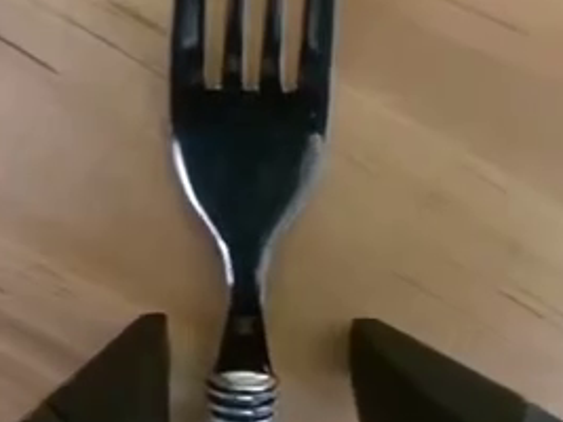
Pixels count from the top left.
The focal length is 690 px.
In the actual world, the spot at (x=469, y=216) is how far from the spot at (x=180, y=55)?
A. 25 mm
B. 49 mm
B
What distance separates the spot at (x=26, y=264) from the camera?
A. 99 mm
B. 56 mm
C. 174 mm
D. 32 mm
A
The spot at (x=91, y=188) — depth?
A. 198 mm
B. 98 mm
B
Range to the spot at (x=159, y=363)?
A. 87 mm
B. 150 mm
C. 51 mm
A
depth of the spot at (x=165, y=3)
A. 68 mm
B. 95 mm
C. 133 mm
B
